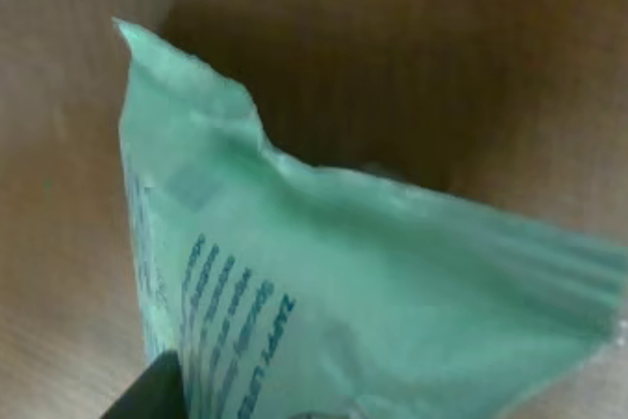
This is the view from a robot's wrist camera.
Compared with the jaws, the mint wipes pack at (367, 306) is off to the right.
